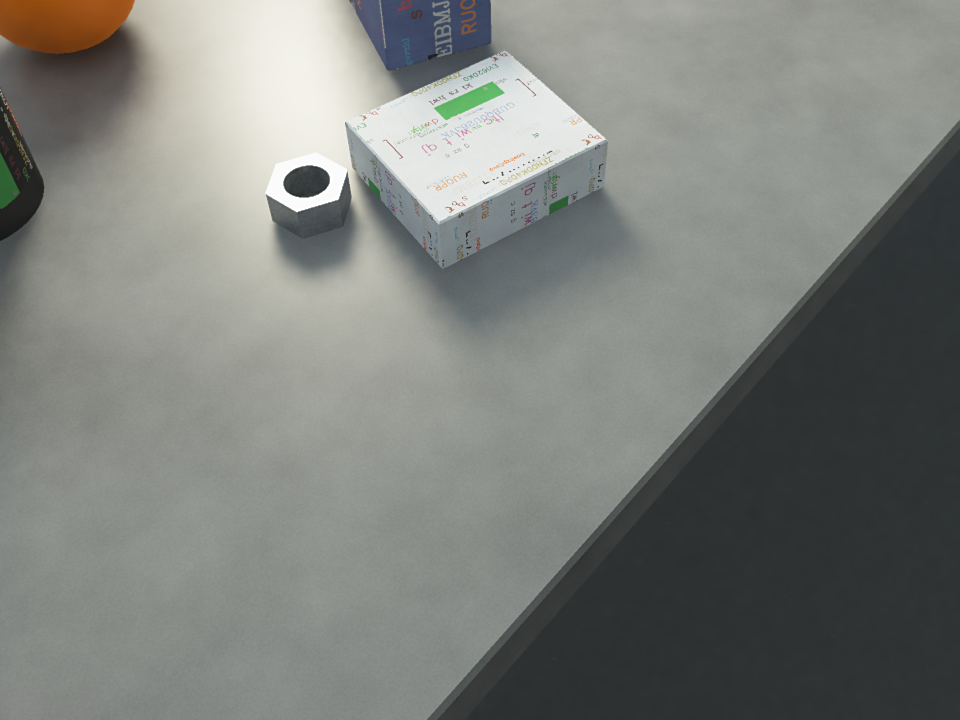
The width of the nut is 36 mm.
The box near x=476, y=156 is approximately 92 mm in width.
The distance between the lens and the box near x=476, y=156 is 464 mm.
